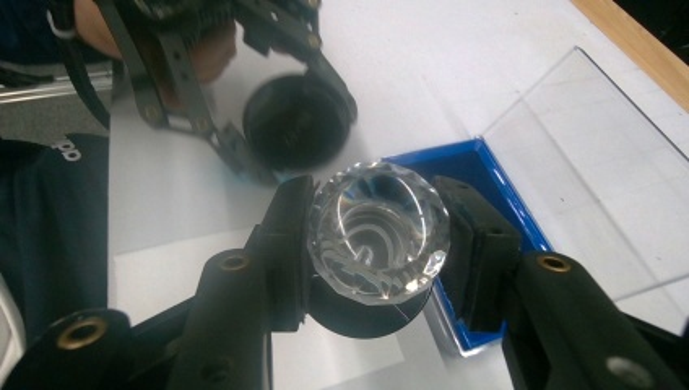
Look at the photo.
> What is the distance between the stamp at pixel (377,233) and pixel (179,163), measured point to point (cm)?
They're about 21.0 centimeters apart.
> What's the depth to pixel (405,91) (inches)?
Somewhere near 12.3 inches.
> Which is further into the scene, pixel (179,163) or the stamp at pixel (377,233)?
That's pixel (179,163).
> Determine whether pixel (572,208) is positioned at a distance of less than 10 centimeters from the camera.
No.
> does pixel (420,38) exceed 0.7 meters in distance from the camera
No.
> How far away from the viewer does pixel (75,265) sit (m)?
Around 0.221 meters.
